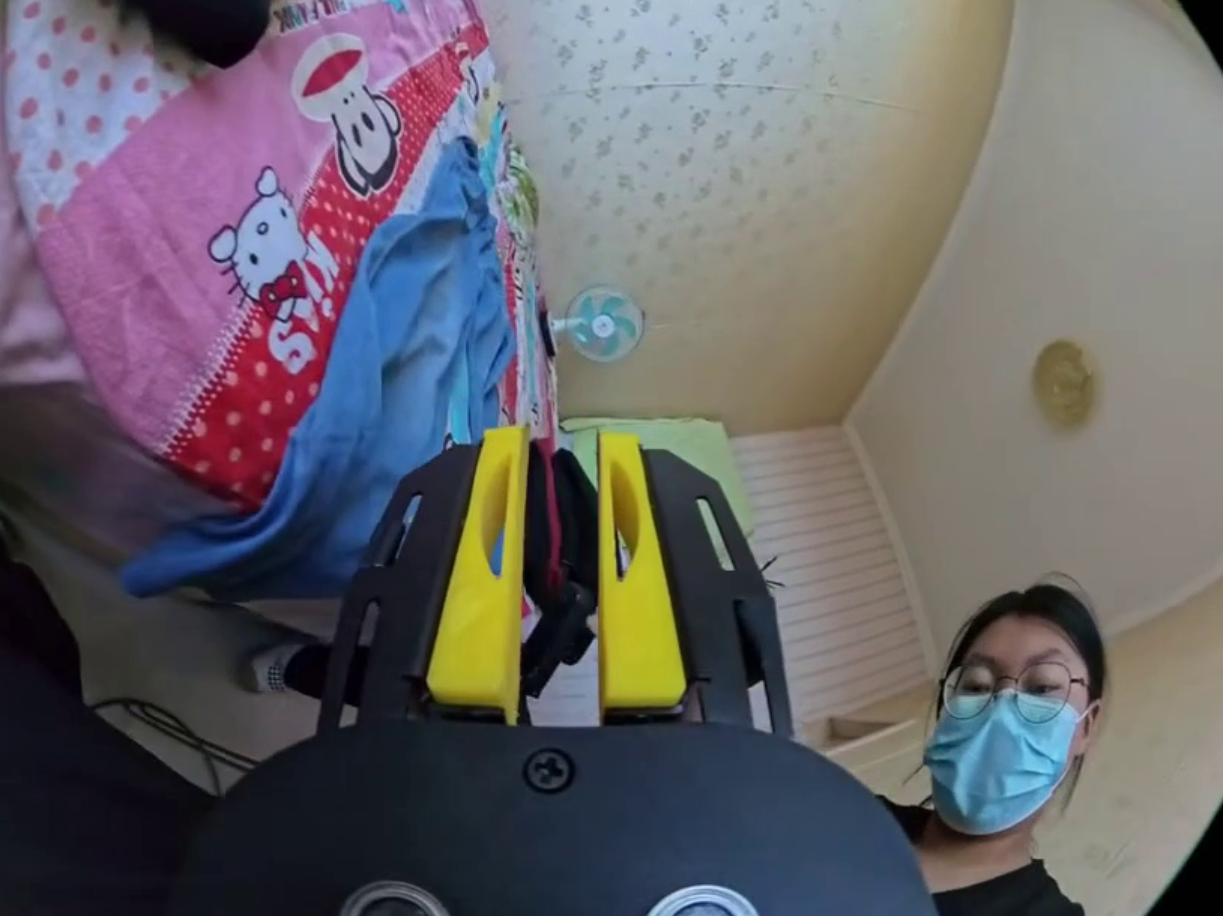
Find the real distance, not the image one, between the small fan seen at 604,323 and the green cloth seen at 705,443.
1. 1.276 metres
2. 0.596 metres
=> 1
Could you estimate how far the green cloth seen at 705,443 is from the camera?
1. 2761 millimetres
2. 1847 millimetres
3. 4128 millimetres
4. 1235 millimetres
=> 1
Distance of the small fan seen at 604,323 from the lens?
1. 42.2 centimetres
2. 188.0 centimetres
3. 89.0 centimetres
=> 2
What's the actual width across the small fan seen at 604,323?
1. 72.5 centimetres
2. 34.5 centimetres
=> 2
